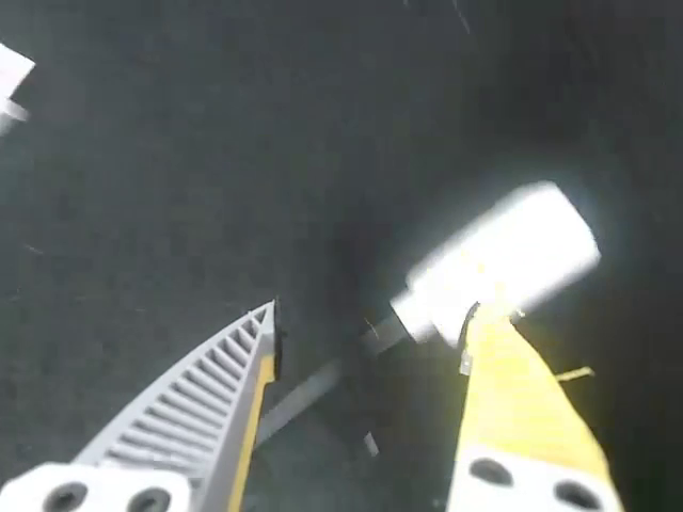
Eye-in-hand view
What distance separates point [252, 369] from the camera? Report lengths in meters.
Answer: Approximately 0.102 m.
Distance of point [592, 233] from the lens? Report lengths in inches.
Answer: Approximately 6.4 in.
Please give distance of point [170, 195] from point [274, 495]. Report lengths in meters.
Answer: Approximately 0.104 m.
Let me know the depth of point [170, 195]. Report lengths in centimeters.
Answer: Approximately 16.5 cm.
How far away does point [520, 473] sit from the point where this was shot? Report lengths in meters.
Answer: Approximately 0.074 m.
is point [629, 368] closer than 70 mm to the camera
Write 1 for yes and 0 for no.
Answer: 0
